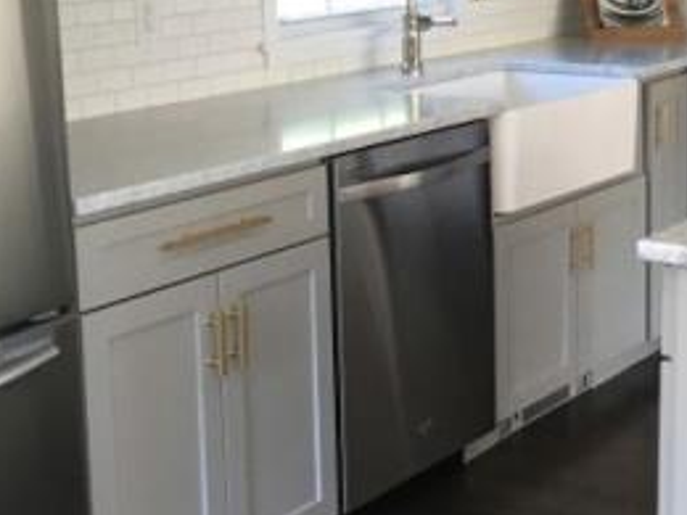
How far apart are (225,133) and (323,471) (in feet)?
2.54

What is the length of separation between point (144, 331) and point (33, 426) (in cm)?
32

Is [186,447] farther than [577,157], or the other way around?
[577,157]

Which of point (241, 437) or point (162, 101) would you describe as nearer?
point (241, 437)

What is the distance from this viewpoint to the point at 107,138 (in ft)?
10.9

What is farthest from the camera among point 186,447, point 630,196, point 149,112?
point 630,196

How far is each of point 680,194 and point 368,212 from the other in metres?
1.63

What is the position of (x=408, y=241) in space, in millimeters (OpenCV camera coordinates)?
(149, -36, 3496)

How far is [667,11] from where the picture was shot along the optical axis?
5.10 meters

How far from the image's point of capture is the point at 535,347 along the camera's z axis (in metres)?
4.08

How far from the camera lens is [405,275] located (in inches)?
138

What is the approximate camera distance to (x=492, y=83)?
4441mm

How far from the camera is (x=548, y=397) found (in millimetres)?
4219

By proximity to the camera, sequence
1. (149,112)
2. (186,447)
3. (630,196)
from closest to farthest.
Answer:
(186,447), (149,112), (630,196)

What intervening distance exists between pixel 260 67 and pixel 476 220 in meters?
0.78

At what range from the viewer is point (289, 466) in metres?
3.31

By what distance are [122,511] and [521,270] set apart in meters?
1.42

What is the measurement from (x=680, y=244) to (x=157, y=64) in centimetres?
181

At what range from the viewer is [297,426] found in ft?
10.8

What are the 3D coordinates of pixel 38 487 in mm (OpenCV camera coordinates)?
(-507, 383, 2687)

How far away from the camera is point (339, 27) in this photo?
4.36 metres

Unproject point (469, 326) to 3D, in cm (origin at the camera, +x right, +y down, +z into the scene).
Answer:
(31, 17, 376)

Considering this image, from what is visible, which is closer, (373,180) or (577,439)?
(373,180)
